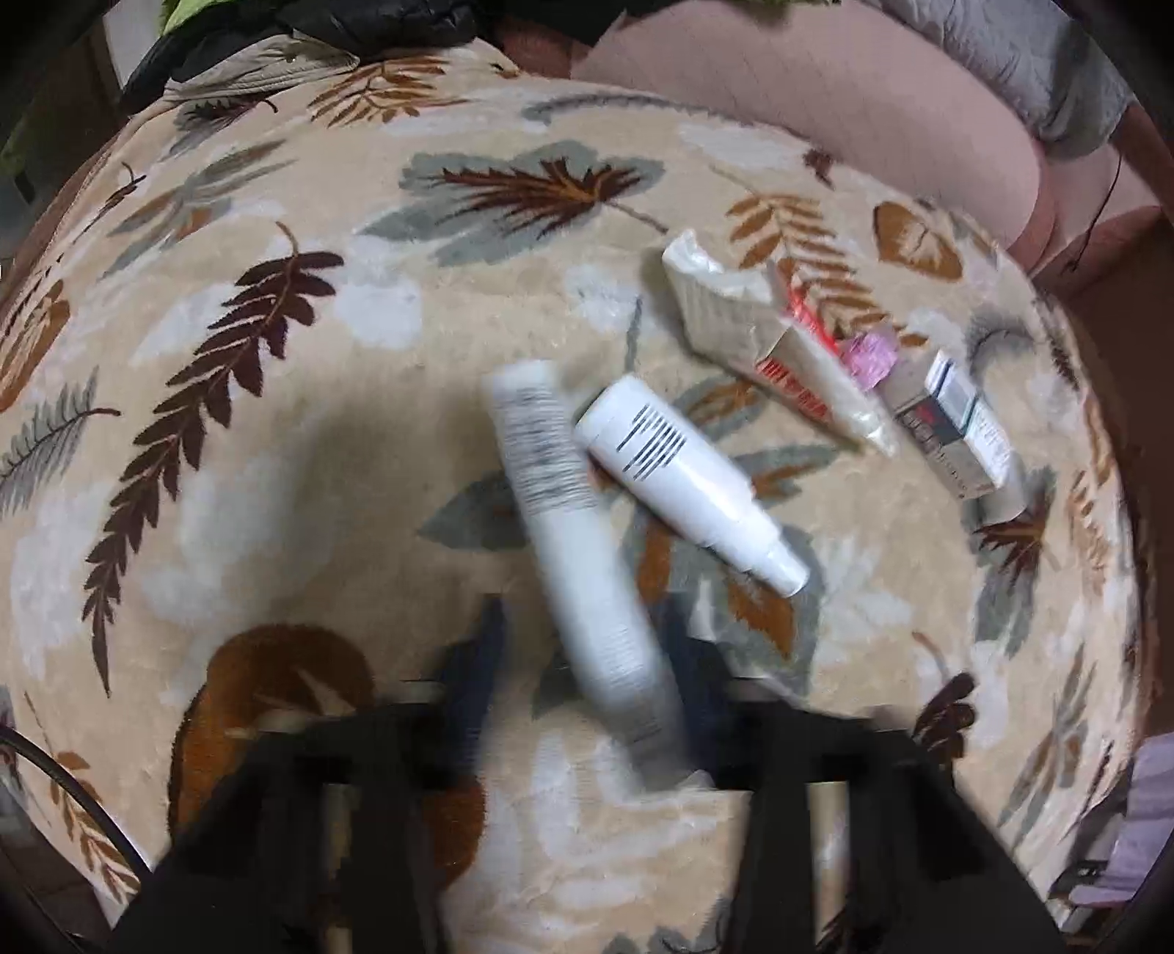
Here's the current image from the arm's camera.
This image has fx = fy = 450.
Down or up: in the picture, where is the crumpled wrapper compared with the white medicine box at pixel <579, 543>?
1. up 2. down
1
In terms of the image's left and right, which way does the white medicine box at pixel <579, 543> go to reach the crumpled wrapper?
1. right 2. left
1
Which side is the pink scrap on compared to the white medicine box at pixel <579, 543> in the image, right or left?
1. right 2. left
1
